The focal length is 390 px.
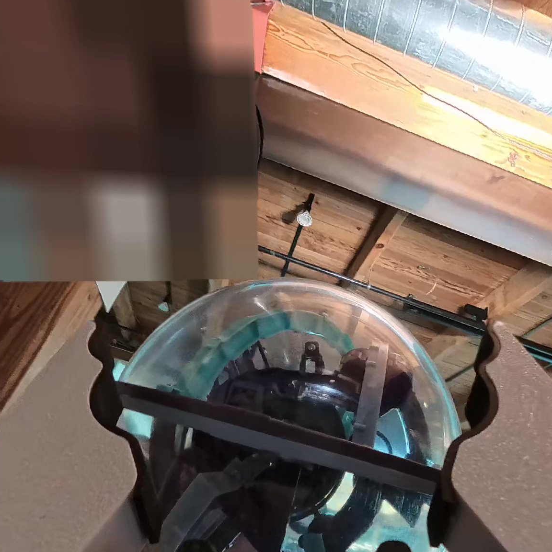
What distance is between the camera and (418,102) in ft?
6.257

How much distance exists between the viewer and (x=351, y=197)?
3126mm

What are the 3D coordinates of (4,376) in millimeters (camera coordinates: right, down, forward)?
(-571, 221, 820)

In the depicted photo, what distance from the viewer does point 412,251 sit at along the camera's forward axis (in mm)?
3343

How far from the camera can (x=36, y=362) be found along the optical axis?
0.875 m

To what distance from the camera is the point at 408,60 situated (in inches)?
72.03

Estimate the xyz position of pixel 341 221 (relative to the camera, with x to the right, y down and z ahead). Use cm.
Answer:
(57.1, -41.4, 333.5)

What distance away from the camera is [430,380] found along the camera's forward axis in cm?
15.1

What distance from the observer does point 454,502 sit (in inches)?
2.37

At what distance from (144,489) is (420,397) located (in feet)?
0.370

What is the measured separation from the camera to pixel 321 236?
11.579 ft

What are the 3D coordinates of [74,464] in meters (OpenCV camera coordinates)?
(-0.038, 0.036, 0.070)

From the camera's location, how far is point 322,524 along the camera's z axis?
113 mm
